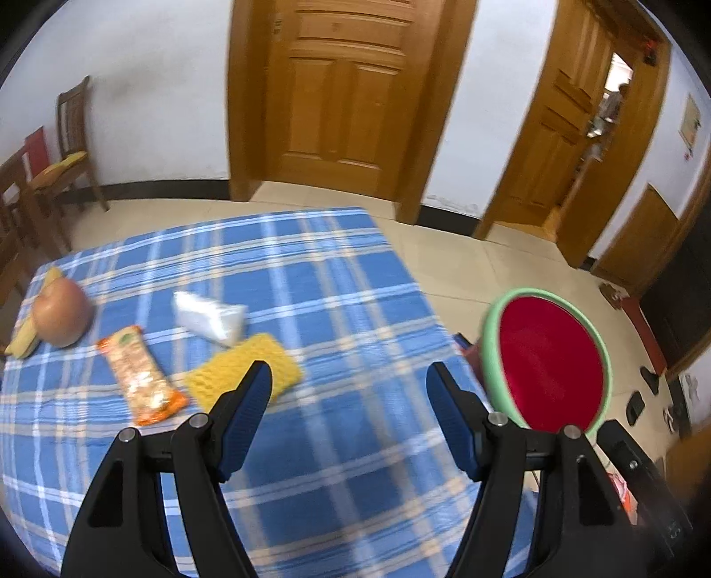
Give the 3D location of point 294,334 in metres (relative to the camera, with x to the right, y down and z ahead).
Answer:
(-0.050, 0.034, 0.234)

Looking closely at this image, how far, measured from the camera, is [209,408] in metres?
0.17

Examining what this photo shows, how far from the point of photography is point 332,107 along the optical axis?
1.13m

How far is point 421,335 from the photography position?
0.831 feet

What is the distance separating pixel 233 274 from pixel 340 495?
0.23 m

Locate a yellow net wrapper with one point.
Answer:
[242, 371]

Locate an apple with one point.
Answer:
[60, 311]

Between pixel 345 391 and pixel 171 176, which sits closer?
pixel 345 391

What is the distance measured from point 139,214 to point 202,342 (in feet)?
5.01

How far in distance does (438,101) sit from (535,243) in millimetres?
1198

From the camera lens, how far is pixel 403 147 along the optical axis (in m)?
1.25

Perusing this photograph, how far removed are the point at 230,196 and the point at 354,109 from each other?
2.551ft

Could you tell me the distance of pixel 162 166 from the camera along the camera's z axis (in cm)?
111.1

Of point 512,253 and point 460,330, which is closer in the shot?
point 460,330

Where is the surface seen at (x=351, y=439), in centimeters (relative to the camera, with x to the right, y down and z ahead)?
(0.0, 10.6, 18.1)

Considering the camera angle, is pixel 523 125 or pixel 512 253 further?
pixel 512 253

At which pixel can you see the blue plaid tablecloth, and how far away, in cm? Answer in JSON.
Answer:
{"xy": [337, 284], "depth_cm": 28.1}

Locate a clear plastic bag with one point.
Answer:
(208, 315)

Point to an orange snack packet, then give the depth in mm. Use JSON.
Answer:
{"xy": [140, 376], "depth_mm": 159}

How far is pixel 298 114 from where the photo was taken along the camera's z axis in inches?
45.69

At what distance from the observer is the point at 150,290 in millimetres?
233

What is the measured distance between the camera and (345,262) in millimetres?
305
